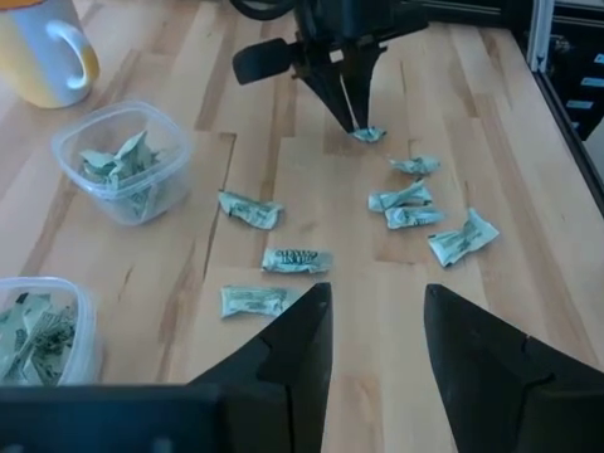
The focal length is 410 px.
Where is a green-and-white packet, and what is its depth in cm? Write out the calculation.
Pixel: (243, 208)
Endpoints: (220, 204), (277, 217)
Span in pixels = sqrt((277 - 220)**2 + (217 - 204)**2) = 58 px
Physical span ~ 4.8 cm
Distance from the camera = focal length * physical span / span in pixels = 410 * 4.8 / 58 = 33.9 cm
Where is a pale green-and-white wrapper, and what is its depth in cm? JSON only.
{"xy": [453, 244], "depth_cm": 34.3}
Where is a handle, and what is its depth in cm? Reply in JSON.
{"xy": [61, 30], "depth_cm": 33.8}
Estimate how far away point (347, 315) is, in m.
0.30
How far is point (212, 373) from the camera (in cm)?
6.2
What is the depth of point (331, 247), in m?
0.34
